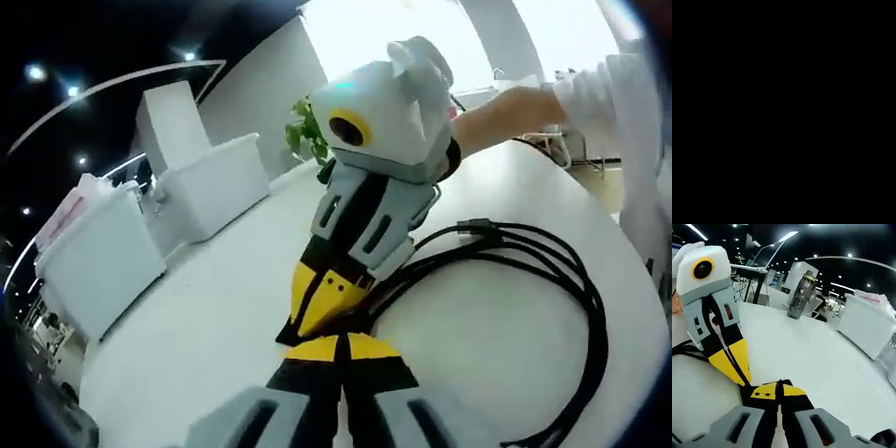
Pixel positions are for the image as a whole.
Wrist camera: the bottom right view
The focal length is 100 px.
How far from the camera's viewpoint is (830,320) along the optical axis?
8.082ft

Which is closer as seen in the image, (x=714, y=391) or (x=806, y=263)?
(x=714, y=391)

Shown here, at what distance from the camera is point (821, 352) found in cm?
26.1

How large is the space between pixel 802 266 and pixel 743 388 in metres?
5.174

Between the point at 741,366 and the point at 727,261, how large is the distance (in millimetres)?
127

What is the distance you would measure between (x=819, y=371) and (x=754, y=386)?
135 millimetres

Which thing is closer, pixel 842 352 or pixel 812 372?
pixel 812 372

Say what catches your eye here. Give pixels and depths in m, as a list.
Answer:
- table [827, 359]: 0.240 m
- grey bottle [798, 296]: 0.423 m

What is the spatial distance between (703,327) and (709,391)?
7.6 cm

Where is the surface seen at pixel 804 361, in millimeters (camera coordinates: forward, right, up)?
(198, 42, -54)

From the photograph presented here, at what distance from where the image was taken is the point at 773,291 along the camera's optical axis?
1.982 meters

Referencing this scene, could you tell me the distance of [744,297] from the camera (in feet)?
5.111

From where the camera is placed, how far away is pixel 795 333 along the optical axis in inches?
12.56

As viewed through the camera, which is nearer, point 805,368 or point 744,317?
point 805,368

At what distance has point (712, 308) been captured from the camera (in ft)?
0.351

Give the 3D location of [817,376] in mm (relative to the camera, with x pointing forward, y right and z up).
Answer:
(172, 65, -77)

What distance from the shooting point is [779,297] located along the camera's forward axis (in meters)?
2.001

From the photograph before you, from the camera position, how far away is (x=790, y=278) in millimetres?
4232
